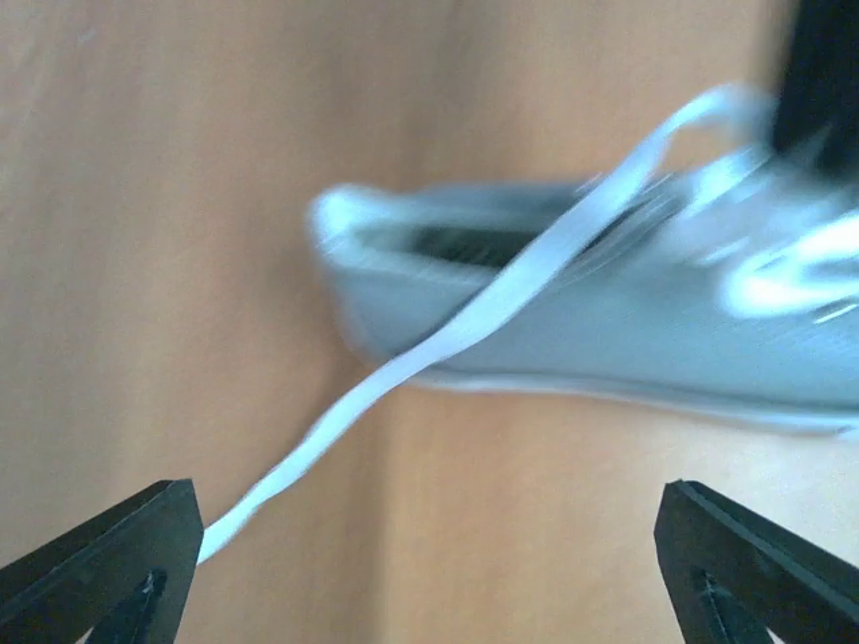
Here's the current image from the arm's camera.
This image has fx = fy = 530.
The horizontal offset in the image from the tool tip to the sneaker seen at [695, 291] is 0.070 m to the right.
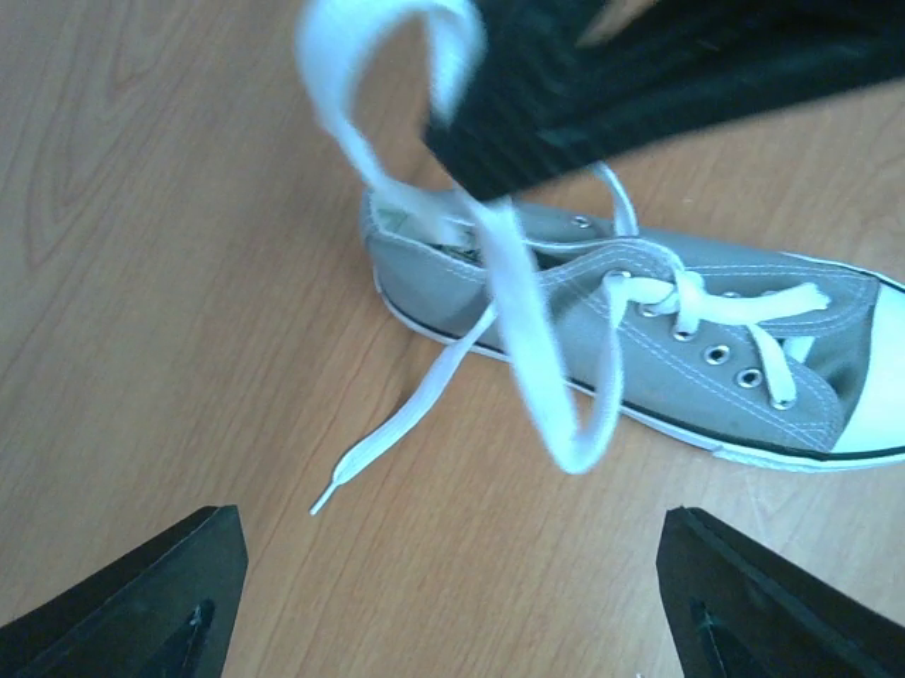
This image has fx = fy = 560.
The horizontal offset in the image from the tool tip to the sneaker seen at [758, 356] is 0.113 m to the right.
